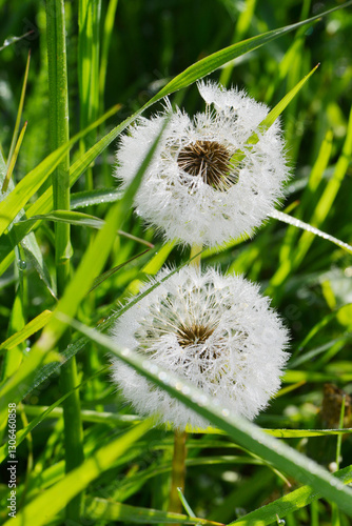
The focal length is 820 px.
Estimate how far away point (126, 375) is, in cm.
20.0
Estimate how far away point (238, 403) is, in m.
0.190
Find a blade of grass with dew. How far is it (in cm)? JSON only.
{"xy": [103, 326], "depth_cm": 19.7}
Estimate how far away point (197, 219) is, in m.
0.194
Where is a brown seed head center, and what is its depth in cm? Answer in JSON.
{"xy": [208, 163], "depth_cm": 20.9}
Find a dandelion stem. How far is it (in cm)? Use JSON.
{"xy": [177, 471], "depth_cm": 21.8}
